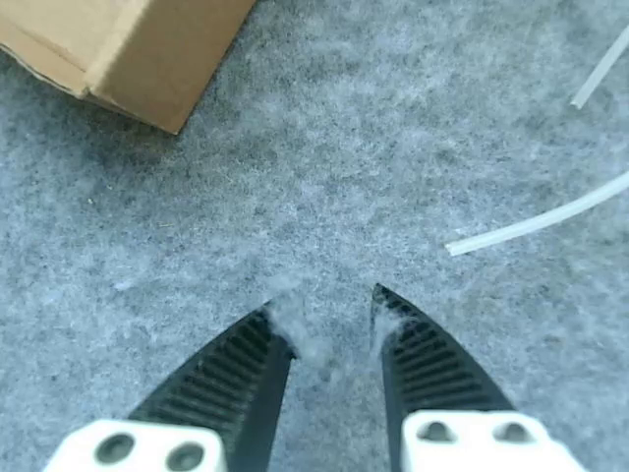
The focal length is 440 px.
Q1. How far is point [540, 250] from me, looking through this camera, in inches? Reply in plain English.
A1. It's roughly 5 in from the lens.

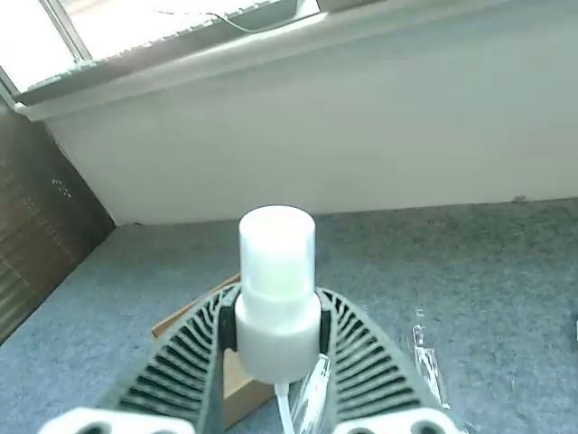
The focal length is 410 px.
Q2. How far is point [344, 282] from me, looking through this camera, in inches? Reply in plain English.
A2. It's roughly 19 in from the lens.

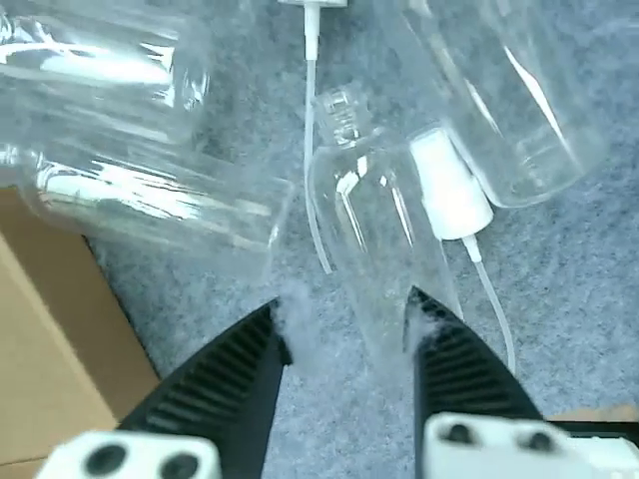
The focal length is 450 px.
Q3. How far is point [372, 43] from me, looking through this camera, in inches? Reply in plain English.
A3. It's roughly 7 in from the lens.

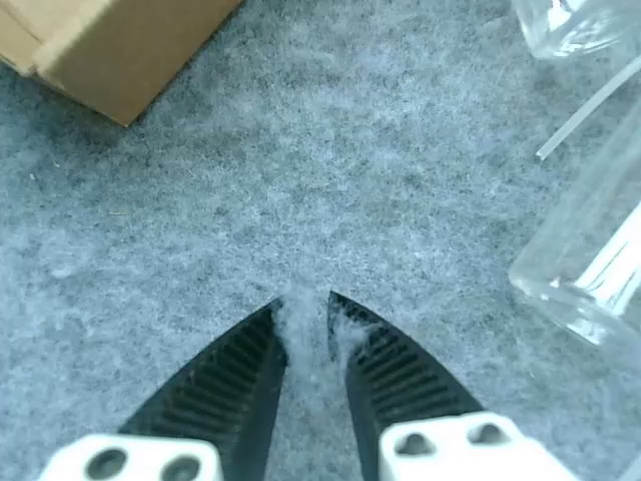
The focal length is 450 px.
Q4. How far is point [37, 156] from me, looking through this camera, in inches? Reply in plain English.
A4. It's roughly 6 in from the lens.

